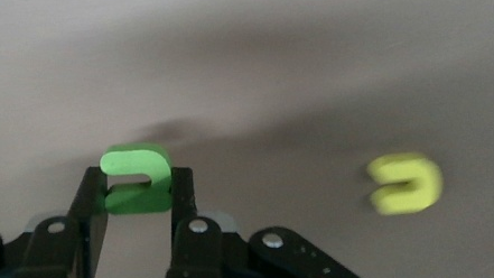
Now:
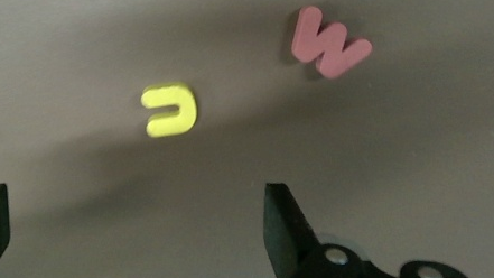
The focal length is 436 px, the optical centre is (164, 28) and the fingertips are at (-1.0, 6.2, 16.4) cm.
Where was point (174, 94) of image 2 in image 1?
[415, 168]
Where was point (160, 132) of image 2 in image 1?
[389, 209]
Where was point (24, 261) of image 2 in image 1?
out of view
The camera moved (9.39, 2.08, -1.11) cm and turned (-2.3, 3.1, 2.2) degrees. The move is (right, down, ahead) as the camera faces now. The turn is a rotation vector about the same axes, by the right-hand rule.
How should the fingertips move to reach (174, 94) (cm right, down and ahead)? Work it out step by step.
Same point in image 1: (415, 168)
Lens distortion: small
With the camera's turn undone = (415, 168) rotated by (2.3, -3.1, -2.2) degrees = (387, 136)
Disparity in x = 387 − 174 = 213 px
Pixels from centre = 387 − 164 = 223 px
Depth = (focal length × move right − pixels from centre × move ahead) ÷ disparity = (436 × 9.39 − 223 × (-1.11)) ÷ 213 = (4094.04 − (-247.53)) ÷ 213 = 4341.57 ÷ 213 = 20.4 cm
Right of the camera = (x − centre x) × depth ÷ focal length = (174 − 164) × 20.4 ÷ 436 = 0.5 cm
Down from the camera = (y − centre y) × depth ÷ focal length = (94 − 28) × 20.4 ÷ 436 = 3.1 cm
Offset = (right, down, depth) − fingertips = (0.5, 3.1, 20.4) − (-1.0, 6.2, 16.4) = (1.5, -3.1, 4.0) cm
Between the fingers? no
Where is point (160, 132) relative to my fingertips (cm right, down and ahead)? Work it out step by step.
Same point in image 1: (389, 209)
Lens distortion: small
With the camera's turn undone = (389, 209) rotated by (2.3, -3.1, -2.2) degrees = (363, 177)
Disparity in x = 363 − 160 = 203 px
Pixels from centre = 363 − 164 = 199 px
Depth = (focal length × move right − pixels from centre × move ahead) ÷ disparity = (436 × 9.39 − 199 × (-1.11)) ÷ 203 = (4094.04 − (-220.89)) ÷ 203 = 4314.93 ÷ 203 = 21.3 cm
Right of the camera = (x − centre x) × depth ÷ focal length = (160 − 164) × 21.3 ÷ 436 = -0.2 cm
Down from the camera = (y − centre y) × depth ÷ focal length = (132 − 28) × 21.3 ÷ 436 = 5.1 cm
Offset = (right, down, depth) − fingertips = (-0.2, 5.1, 21.3) − (-1.0, 6.2, 16.4) = (0.8, -1.1, 4.9) cm
Between the fingers? no
